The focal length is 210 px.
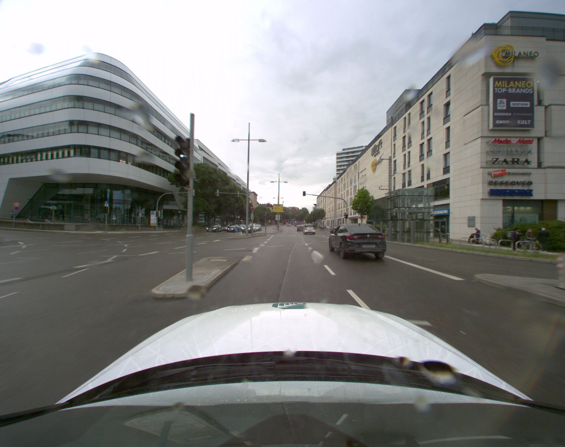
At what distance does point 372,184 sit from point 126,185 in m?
55.1

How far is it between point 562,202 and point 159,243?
39396 mm

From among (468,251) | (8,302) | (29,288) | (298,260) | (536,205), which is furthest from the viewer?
(536,205)

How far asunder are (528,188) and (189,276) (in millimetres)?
32225

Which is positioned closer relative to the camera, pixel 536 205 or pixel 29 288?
pixel 29 288

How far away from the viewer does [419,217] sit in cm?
1832

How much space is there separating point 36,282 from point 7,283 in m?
0.71

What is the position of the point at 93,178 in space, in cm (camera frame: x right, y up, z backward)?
(-3430, 762, -3765)

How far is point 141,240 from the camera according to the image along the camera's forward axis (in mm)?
19072

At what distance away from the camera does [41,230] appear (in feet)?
83.8

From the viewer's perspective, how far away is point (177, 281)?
18.5 ft

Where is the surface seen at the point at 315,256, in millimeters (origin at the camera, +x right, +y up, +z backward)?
(1409, -1617, -10105)

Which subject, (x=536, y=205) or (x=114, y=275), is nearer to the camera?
(x=114, y=275)

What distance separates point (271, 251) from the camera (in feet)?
40.4

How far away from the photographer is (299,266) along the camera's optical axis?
26.0 ft

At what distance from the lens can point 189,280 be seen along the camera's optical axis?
546 cm

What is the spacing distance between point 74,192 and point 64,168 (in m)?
55.9

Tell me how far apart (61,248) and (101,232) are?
54.4 feet

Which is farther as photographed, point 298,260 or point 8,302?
point 298,260

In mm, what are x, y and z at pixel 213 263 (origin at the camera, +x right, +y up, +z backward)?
(-2785, -1548, -8043)

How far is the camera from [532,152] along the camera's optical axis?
22007mm

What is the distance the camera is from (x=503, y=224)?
21.9 m

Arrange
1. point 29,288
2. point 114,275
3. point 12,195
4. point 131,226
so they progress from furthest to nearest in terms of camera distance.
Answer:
point 12,195 > point 131,226 > point 114,275 > point 29,288
